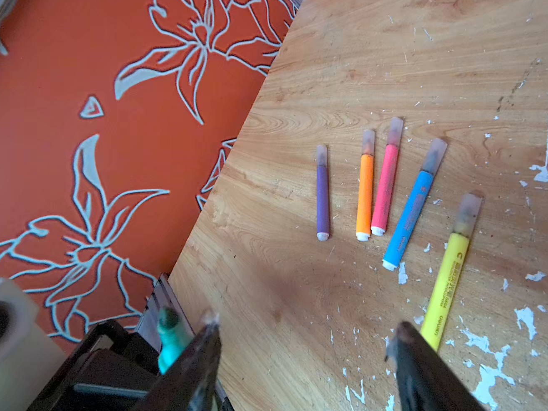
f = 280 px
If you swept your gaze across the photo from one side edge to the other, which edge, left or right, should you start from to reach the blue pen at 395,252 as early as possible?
Right.

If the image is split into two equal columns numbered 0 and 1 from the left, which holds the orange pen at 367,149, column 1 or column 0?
Column 1.

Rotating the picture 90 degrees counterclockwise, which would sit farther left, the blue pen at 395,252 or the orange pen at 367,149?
The orange pen.

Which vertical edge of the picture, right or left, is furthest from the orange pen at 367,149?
Left.

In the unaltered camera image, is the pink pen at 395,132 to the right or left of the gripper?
Right.

